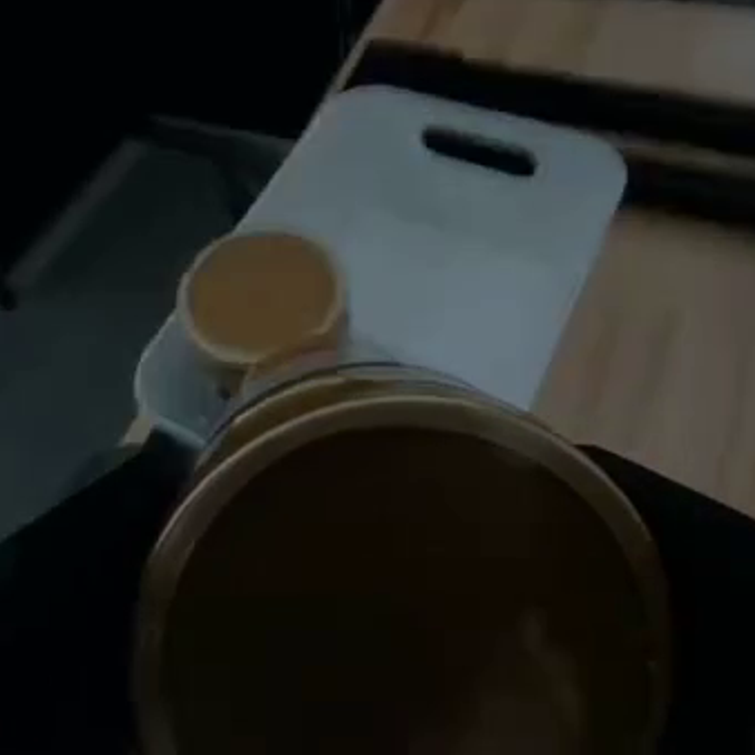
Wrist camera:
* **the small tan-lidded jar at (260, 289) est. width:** 5.3 cm
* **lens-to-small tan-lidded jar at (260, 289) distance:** 24.0 cm
